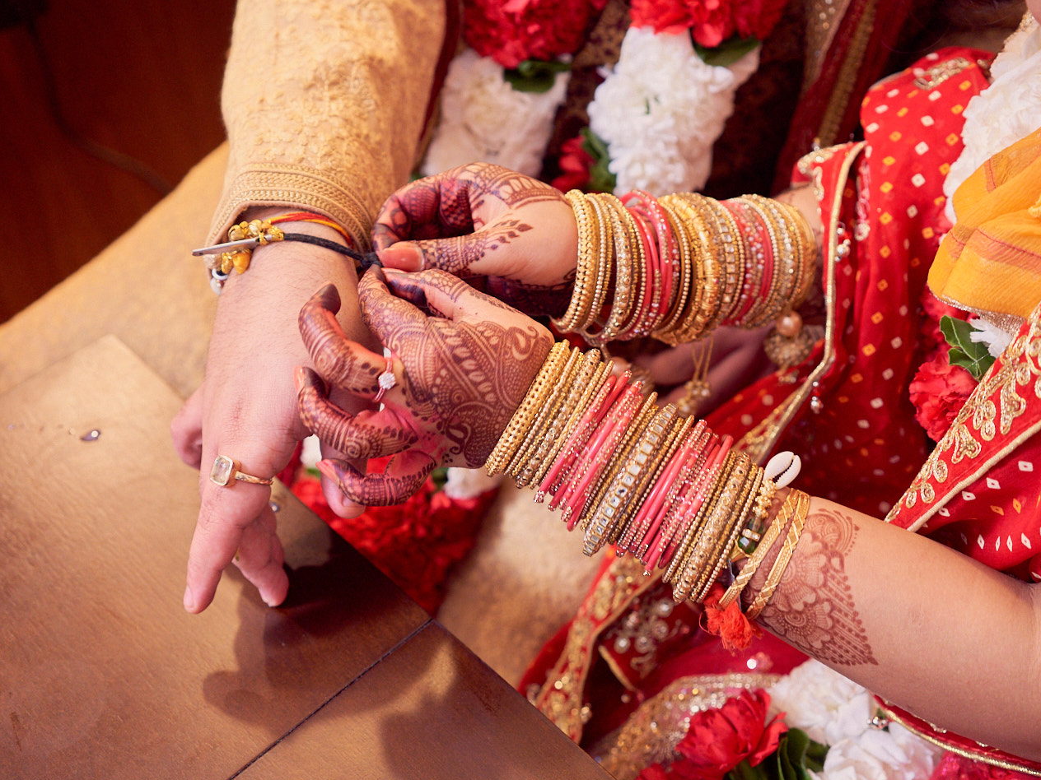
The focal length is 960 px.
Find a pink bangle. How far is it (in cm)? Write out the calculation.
Position in the image: (602, 452)
Endpoints: (568, 528), (635, 386)
Apparent size = √((635 - 568)² + (528 - 386)²) = 157 px
Real size ≈ 6.5 cm
Depth = focal length · real size / apparent size = 960 · 6.5 / 157 = 39.7 cm
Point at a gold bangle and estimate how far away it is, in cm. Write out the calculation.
Position in the image: (609, 478)
Endpoints: (585, 554), (650, 394)
Apparent size = √((650 - 585)² + (554 - 394)²) = 173 px
Real size ≈ 7.2 cm
Depth = focal length · real size / apparent size = 960 · 7.2 / 173 = 40.0 cm
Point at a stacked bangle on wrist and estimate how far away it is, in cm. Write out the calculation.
Position in the image: (649, 478)
Endpoints: (520, 404), (790, 559)
Apparent size = √((790 - 520)² + (559 - 404)²) = 311 px
Real size ≈ 12.8 cm
Depth = focal length · real size / apparent size = 960 · 12.8 / 311 = 39.5 cm
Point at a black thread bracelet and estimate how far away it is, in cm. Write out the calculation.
Position in the image: (338, 248)
Endpoints: (284, 233), (382, 263)
Apparent size = √((382 - 284)² + (263 - 233)²) = 102 px
Real size ≈ 5.2 cm
Depth = focal length · real size / apparent size = 960 · 5.2 / 102 = 48.9 cm
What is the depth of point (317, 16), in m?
0.556
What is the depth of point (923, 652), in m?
0.374
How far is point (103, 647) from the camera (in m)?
0.411
